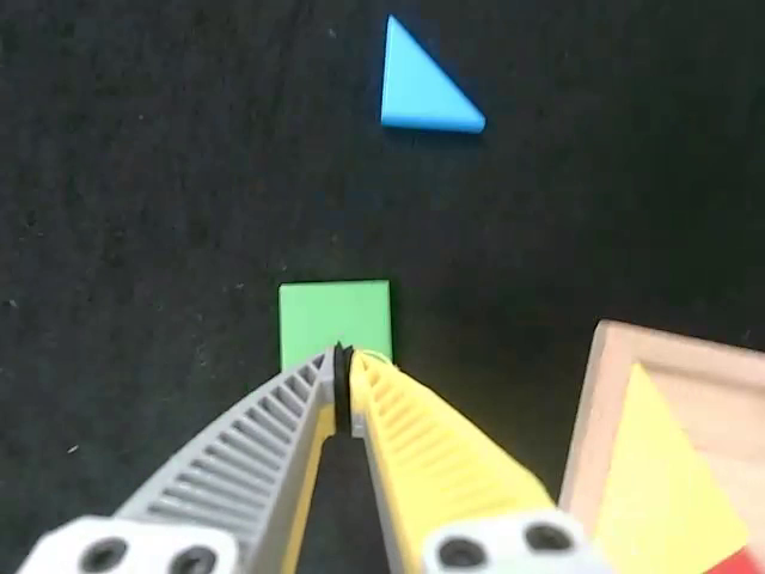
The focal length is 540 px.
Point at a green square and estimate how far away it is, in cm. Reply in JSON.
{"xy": [335, 316], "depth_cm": 17.2}
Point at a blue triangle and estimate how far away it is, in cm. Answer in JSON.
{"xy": [423, 90], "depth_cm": 17.5}
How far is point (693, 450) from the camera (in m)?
0.174
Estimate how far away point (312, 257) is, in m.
0.182
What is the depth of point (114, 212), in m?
0.183
